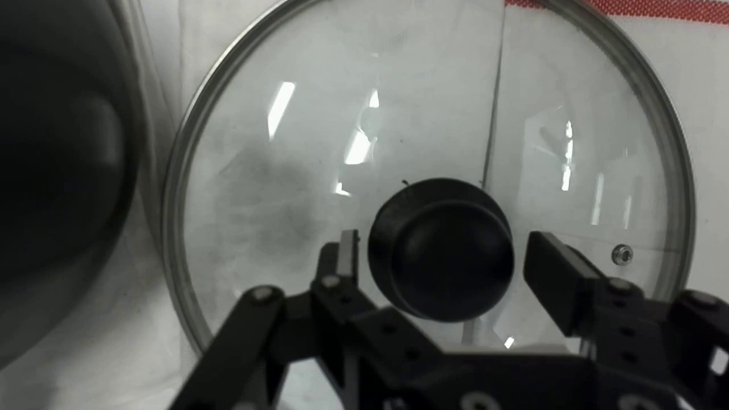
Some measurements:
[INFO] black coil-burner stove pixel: No black coil-burner stove in view
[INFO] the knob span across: 57 mm
